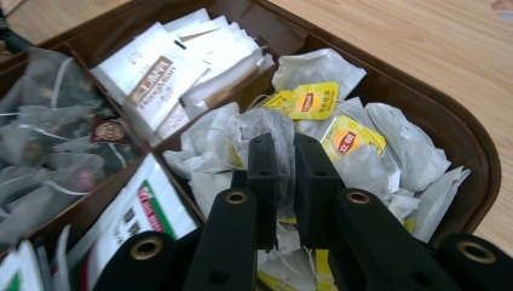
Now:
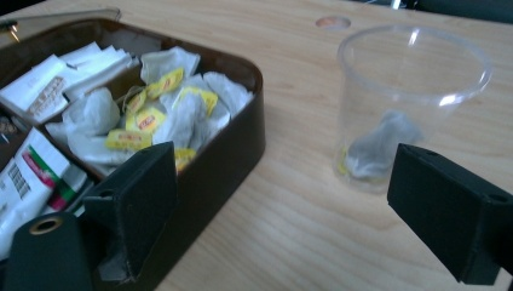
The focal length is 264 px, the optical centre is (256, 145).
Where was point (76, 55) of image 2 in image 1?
[183, 23]
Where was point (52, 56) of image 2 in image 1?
[157, 24]
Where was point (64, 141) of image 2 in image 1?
[185, 179]
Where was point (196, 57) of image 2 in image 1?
[361, 74]
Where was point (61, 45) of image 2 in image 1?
[165, 8]
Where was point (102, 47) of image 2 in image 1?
[211, 17]
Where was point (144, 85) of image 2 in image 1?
[273, 92]
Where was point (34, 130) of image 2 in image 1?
[150, 157]
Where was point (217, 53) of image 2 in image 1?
[399, 77]
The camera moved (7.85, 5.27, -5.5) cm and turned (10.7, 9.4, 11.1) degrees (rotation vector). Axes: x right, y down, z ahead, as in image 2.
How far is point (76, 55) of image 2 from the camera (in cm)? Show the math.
Match in image 1: (183, 23)
Lens distortion: small
Corrected for the turn = (183, 23) rotated by (-10.7, -9.4, -11.1) degrees = (122, 93)
Disparity in x = 122 − 76 = 46 px
Pixels from centre = 122 − 256 = -134 px
Depth = (focal length × move right − pixels from centre × move ahead) ÷ disparity = (264 × 7.85 − (-134) × (-5.5)) ÷ 46 = (2072.4 − 737) ÷ 46 = 1335.4 ÷ 46 = 29.0 cm
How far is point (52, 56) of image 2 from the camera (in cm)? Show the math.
Match in image 1: (157, 24)
Lens distortion: small
Corrected for the turn = (157, 24) rotated by (-10.7, -9.4, -11.1) degrees = (94, 97)
Disparity in x = 94 − 52 = 42 px
Pixels from centre = 94 − 256 = -162 px
Depth = (focal length × move right − pixels from centre × move ahead) ÷ disparity = (264 × 7.85 − (-162) × (-5.5)) ÷ 42 = (2072.4 − 891) ÷ 42 = 1181.4 ÷ 42 = 28.1 cm
